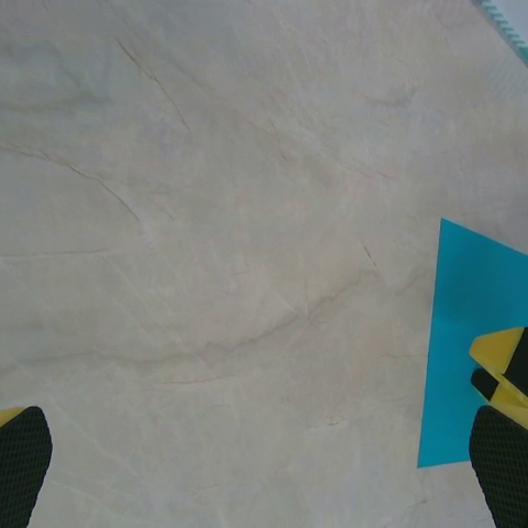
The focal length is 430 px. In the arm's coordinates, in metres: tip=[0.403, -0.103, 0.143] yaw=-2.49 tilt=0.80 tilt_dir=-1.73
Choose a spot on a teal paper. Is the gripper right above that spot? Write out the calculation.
Teal paper: pixel (486, 283)
Where the gripper would land: (91, 360)
Gap right in the picture ~ 0.343 m
Gap up in the picture ~ 0.035 m
Picture right, in the arm's axes = (cos(yaw), sin(yaw)) = (cos(-2.49), sin(-2.49)) = (-0.795, -0.606)
Picture up, in the arm's axes = (-sin(yaw), cos(yaw)) = (0.606, -0.795)
Move = gap right * picture right + gap up * picture up = 0.343 * (-0.795, -0.606) + 0.035 * (0.606, -0.795) = (-0.251, -0.236) m
Target = tip + move = (0.403, -0.103) + (-0.251, -0.236) = (0.152, -0.339) m
Distance to move = sqrt((-0.251)**2 + (-0.236)**2) = 0.345 m
Lined up (within 0.02 m)? 0.345 >= 0.02, so no
